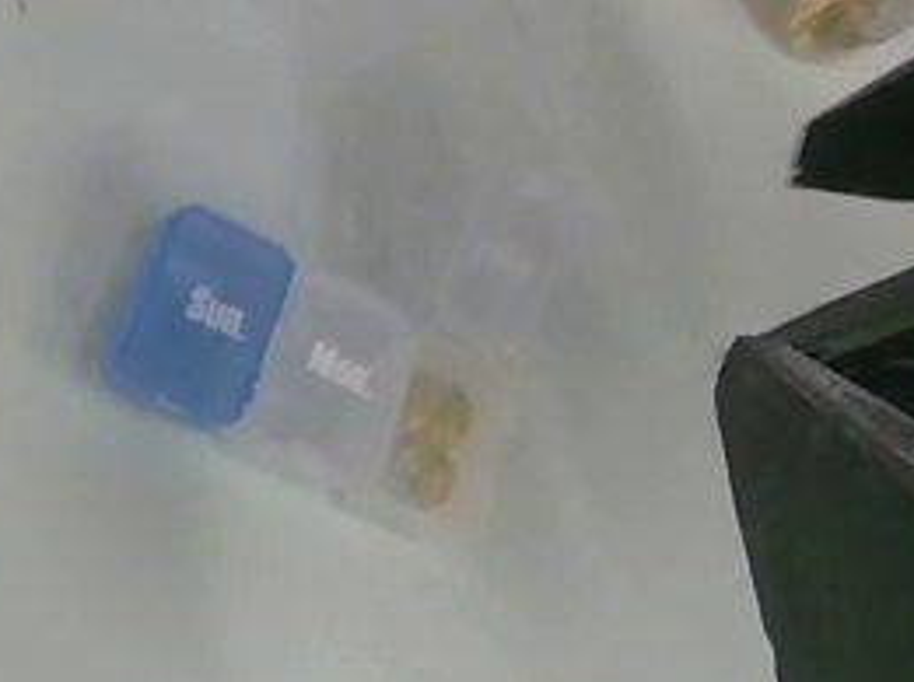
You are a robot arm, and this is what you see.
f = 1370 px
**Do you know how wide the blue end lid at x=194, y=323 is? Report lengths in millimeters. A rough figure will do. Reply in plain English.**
Approximately 29 mm.

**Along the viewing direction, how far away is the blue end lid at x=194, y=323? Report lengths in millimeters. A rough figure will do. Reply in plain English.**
Somewhere near 260 mm.

